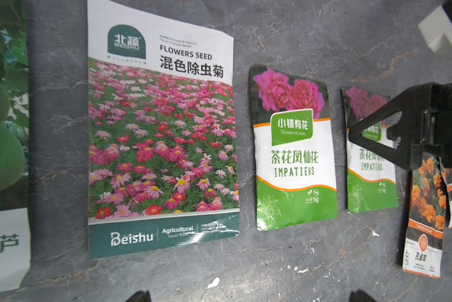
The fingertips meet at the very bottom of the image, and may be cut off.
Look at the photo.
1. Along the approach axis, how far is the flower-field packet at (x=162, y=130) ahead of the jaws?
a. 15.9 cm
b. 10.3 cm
b. 10.3 cm
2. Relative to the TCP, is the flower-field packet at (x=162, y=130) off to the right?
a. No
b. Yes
a. No
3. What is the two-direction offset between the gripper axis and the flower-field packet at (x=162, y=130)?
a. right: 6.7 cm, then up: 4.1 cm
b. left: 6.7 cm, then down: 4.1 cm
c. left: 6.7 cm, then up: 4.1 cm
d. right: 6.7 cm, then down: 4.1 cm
c. left: 6.7 cm, then up: 4.1 cm
